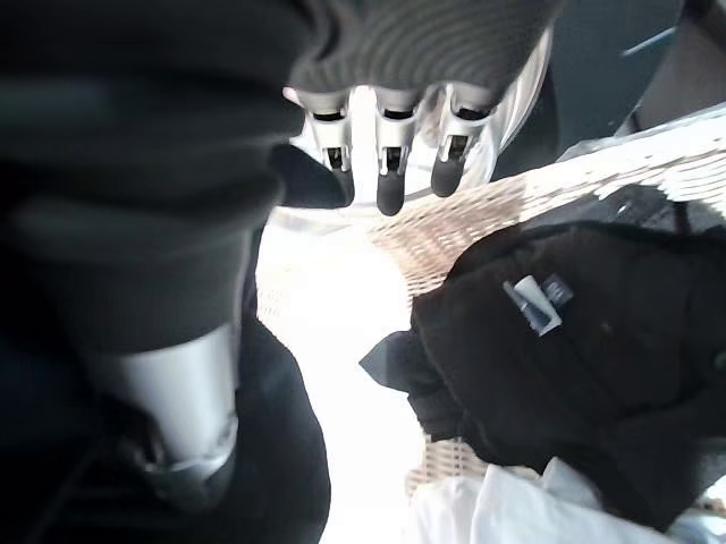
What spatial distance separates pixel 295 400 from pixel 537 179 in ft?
0.698

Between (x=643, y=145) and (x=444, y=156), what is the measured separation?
0.147 m

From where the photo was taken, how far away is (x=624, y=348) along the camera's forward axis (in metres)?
0.174

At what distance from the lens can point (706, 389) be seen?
15.5 centimetres

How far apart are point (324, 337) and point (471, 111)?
0.271 meters

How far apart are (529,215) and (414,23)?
213mm

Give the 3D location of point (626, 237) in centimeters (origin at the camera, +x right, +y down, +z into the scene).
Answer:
(14.5, -2.7, 18.6)

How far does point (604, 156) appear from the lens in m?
0.210

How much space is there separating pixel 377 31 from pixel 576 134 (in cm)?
29.9

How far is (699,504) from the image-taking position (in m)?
0.170

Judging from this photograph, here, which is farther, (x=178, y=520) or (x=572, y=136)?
(x=572, y=136)

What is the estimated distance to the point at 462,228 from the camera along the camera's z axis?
0.880 feet

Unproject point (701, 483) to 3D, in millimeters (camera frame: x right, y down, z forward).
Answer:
(154, 84, 152)

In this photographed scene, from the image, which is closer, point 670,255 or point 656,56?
point 670,255

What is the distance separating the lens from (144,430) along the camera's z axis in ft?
0.231

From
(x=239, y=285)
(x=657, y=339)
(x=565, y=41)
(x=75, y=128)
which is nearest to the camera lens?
(x=75, y=128)

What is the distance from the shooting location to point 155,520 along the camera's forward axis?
0.076 meters

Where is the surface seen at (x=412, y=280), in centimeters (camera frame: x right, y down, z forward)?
(5.9, -0.8, 31.7)

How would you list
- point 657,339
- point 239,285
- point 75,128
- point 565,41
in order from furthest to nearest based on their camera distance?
point 565,41, point 657,339, point 239,285, point 75,128

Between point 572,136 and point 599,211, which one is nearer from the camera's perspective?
point 599,211

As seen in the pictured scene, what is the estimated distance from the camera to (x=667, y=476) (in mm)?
157

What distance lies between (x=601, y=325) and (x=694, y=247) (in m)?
0.055

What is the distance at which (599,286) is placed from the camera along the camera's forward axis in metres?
0.187
